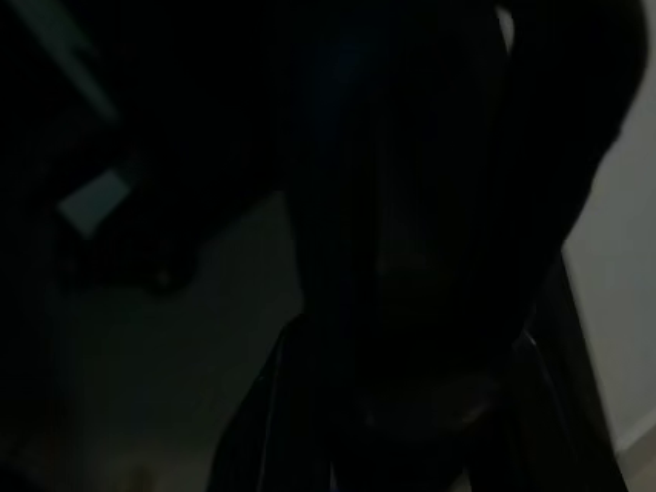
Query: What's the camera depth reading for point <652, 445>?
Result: ~0.884 metres
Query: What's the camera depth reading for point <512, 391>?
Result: ~0.073 metres
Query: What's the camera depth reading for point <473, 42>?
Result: ~0.095 metres
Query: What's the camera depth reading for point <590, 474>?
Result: ~0.067 metres
